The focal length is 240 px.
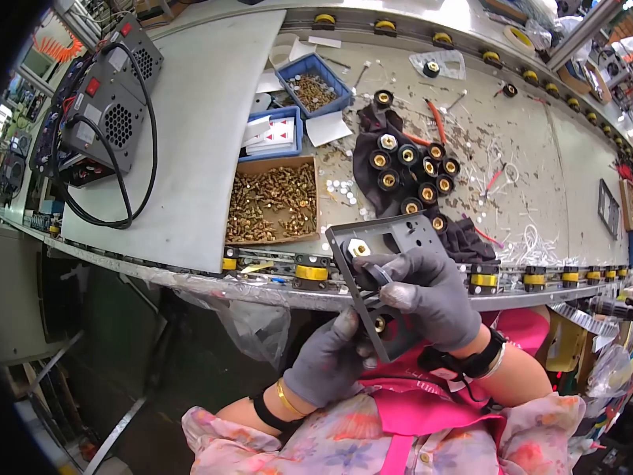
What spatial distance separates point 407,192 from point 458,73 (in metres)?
0.356

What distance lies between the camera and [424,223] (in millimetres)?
338

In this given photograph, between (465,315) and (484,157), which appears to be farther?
(484,157)

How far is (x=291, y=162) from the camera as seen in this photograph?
39.5cm

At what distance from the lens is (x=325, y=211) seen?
41.4cm

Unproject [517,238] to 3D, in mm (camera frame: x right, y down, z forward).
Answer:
(412, 4, 375)

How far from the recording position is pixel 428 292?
7.63 inches

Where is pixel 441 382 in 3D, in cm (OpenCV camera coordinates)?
(21.5, 26.4, 33.5)

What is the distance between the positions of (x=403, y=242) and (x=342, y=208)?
0.137m

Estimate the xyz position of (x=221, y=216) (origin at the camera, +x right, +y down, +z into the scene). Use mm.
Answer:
(-141, -30, 342)

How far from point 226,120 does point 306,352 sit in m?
0.364

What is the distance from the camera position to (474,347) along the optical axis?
190 mm

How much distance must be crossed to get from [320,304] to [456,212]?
295 mm

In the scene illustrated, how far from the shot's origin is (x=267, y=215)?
403mm

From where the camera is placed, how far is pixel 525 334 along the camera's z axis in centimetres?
29.2

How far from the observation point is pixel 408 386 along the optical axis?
0.318 meters

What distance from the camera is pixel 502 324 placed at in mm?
336

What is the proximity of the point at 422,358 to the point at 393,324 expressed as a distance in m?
0.071

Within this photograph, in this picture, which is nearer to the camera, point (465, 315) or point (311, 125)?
point (465, 315)

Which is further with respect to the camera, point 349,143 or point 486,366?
point 349,143

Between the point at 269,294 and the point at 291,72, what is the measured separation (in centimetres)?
42.1
